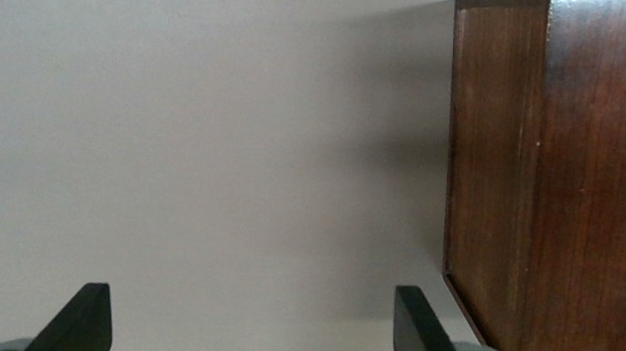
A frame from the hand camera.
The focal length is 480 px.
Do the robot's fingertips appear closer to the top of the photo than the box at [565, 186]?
No.
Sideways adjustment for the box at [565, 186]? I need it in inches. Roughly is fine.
Approximately 9 inches right.
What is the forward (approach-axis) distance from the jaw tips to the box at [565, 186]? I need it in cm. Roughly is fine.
Around 21 centimetres forward.
